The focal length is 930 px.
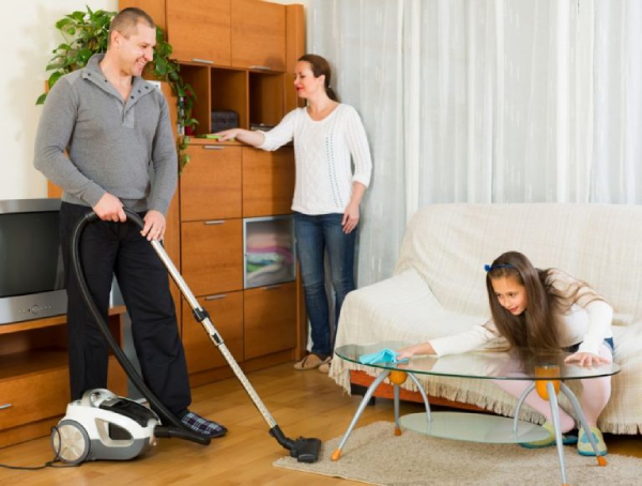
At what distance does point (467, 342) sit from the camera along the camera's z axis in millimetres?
3125

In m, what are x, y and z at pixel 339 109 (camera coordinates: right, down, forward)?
(0.09, -0.67, 4.72)

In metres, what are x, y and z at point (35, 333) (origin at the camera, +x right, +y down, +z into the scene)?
(-1.22, 0.39, 3.98)

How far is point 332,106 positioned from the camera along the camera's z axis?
4.76 metres

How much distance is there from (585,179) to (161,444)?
85.7 inches

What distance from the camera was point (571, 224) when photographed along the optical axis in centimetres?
395

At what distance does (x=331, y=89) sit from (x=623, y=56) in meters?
1.51

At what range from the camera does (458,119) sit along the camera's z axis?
4.54 m

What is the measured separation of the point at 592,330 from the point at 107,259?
174cm

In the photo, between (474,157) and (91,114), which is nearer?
(91,114)

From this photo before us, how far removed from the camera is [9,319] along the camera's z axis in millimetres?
3486

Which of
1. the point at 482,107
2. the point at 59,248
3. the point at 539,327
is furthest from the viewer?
the point at 482,107

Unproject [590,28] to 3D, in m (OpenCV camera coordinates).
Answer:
(1.18, -0.94, 4.10)

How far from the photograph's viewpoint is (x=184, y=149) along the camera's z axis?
428 cm

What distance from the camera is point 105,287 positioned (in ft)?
11.4

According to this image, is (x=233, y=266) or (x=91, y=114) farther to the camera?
(x=233, y=266)

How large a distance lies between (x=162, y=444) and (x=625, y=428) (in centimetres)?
168

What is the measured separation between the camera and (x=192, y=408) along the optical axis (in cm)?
402

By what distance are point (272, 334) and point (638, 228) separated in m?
1.98

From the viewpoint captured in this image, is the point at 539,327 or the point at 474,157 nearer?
the point at 539,327

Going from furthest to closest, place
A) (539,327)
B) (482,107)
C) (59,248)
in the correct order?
(482,107) → (59,248) → (539,327)

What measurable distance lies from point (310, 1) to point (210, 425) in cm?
251

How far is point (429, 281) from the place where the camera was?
423cm
